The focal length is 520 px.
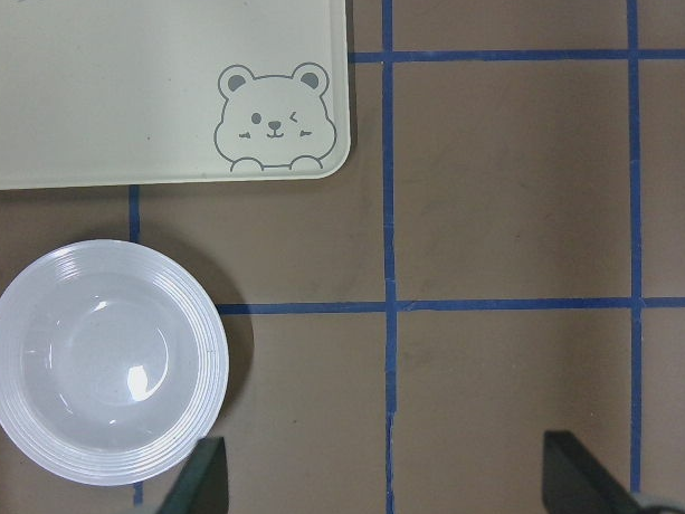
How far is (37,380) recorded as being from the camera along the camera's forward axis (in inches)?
19.02

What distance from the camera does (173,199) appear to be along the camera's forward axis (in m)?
0.500

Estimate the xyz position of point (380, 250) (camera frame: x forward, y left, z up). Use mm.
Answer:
(502, -37, 6)

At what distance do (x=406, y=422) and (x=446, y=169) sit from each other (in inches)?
9.81

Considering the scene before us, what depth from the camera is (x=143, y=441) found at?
48.6 cm

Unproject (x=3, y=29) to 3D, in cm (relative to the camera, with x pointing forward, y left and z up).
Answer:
(49.3, 32.3, 21.7)

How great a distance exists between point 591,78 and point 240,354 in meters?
0.431

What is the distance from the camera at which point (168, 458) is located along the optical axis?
0.482 metres

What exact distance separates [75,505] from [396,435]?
0.322m

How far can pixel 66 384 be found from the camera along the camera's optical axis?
49.1cm

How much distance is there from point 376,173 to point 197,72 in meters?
0.196

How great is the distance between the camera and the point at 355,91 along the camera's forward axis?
0.499 metres

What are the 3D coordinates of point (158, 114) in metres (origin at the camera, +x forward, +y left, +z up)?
(0.496, 0.176, 0.136)

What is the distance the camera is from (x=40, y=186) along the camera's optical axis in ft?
1.613

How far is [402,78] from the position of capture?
49.9cm

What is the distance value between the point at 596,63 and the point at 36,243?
1.861ft

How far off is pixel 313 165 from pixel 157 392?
0.867ft

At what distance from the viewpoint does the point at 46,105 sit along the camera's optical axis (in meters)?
0.495
